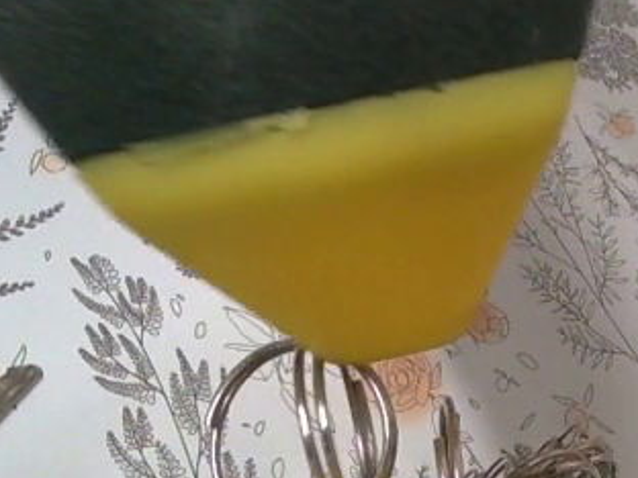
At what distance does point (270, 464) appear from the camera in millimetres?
230

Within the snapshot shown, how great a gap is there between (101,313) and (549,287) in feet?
0.502

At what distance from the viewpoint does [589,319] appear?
11.16 inches

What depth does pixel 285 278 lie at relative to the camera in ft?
0.208

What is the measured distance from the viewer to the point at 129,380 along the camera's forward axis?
234 millimetres

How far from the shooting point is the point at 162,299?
249mm

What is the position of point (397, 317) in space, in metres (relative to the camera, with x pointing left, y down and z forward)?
(-0.007, 0.007, 0.073)

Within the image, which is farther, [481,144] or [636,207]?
[636,207]

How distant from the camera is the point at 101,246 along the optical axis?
0.833 feet

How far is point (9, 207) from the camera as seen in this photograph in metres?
0.254

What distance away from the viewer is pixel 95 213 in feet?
0.851

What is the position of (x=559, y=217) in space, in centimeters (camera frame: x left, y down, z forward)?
(-9.5, -0.8, 30.6)

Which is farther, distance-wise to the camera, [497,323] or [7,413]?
[497,323]

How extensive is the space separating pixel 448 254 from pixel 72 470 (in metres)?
0.180

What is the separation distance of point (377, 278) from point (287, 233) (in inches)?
0.43

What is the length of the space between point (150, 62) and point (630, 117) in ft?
1.105

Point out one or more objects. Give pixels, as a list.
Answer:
- split ring [324,444]
